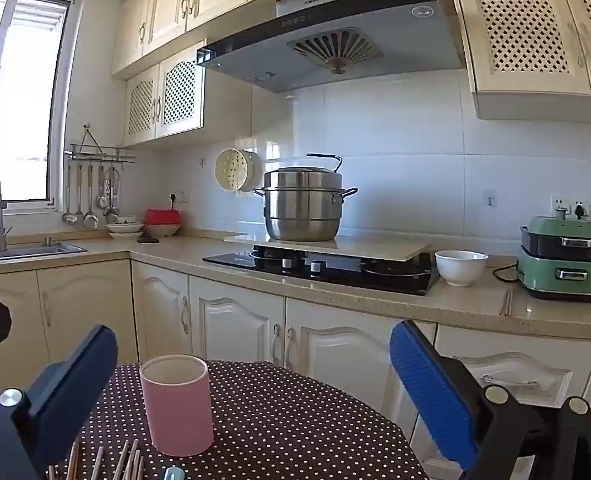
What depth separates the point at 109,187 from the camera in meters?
1.720

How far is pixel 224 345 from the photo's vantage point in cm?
103.6

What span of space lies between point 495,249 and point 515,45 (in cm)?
68.2

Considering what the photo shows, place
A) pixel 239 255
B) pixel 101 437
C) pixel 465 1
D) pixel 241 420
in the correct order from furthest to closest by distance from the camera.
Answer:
1. pixel 239 255
2. pixel 465 1
3. pixel 241 420
4. pixel 101 437

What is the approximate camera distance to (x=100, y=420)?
0.357m

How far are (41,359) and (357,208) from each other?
139.5cm

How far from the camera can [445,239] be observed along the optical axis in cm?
116.2

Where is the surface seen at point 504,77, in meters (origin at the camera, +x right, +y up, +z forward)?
(0.589, 0.431, 0.724)

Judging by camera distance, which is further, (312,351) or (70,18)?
(70,18)

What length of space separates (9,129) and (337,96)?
1.683m

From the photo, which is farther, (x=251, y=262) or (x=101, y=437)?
(x=251, y=262)

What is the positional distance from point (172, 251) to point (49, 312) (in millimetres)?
564

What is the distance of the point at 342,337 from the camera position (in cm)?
79.8

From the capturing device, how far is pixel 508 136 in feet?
3.232

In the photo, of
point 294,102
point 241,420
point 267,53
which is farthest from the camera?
point 294,102

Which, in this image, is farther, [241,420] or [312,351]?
[312,351]

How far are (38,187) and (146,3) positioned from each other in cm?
119.5

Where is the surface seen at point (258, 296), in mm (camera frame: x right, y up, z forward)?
(-103, -159, 935)

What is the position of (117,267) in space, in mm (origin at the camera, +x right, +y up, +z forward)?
(-728, -120, 1261)

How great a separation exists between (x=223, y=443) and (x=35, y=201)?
5.699 feet

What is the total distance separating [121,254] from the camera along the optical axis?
127.1 cm

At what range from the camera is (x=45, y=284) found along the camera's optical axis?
991 millimetres

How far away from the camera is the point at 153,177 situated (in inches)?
77.12
